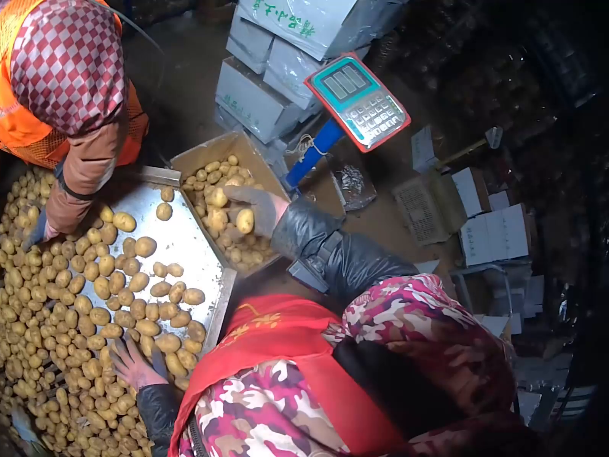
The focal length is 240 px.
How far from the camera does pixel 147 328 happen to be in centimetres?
39.1

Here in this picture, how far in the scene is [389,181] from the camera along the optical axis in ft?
5.132

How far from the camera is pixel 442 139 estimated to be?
6.610 ft

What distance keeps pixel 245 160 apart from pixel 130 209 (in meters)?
0.440

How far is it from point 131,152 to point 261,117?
696 millimetres

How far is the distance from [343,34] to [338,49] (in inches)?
2.39

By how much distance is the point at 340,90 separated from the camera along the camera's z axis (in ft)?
1.609

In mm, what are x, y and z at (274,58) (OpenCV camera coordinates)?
(-95, -677, 750)

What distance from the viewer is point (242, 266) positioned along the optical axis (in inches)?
29.47

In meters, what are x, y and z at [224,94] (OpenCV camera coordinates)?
(-0.382, -0.677, 0.987)

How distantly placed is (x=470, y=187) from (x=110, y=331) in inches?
89.73

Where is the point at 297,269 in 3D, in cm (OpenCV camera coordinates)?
(-1.1, 6.4, 36.0)

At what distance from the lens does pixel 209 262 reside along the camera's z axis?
528 millimetres

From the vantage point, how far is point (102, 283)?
370 mm

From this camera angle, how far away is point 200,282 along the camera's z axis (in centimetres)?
50.2

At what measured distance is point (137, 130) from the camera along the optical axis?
0.401m

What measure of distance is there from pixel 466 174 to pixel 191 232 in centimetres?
199.3
